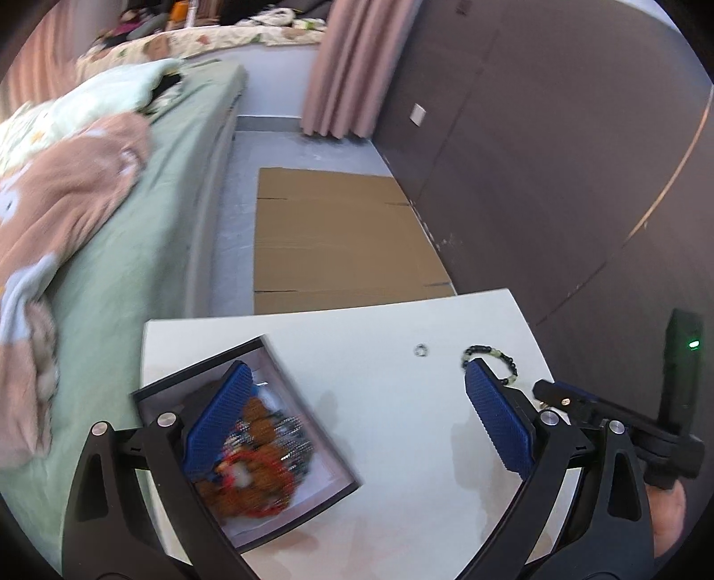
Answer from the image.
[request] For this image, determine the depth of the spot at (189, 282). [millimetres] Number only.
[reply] 431
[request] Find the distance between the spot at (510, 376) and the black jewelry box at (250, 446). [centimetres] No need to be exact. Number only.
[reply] 27
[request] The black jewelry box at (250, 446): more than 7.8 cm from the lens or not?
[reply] Yes.
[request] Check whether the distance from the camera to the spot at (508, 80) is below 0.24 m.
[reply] No.
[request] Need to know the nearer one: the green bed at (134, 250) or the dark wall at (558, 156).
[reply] green bed
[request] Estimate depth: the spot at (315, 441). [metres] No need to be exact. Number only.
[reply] 0.16
